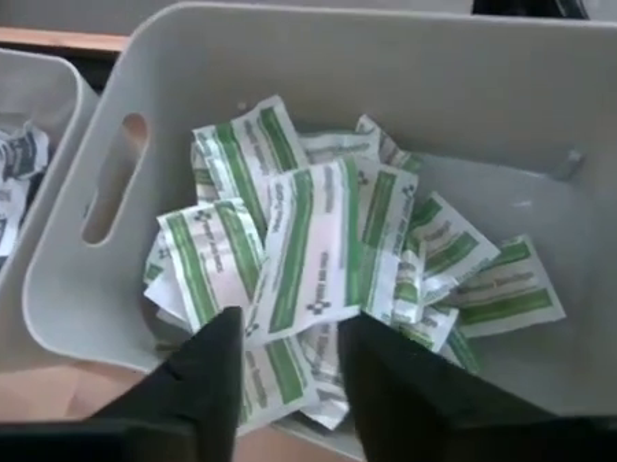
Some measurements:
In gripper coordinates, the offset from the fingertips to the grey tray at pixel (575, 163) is 115 millimetres right, 26 millimetres up and 76 millimetres forward.
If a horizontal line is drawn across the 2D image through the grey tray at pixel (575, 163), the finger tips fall below it.
